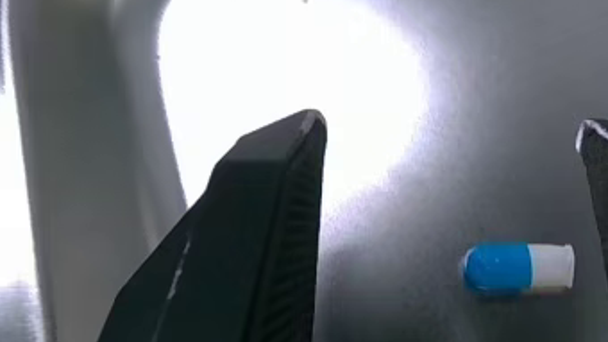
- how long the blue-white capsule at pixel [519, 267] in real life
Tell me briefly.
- Approximately 2.0 centimeters.
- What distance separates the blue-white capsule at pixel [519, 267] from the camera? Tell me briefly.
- 12.1 centimeters or so.
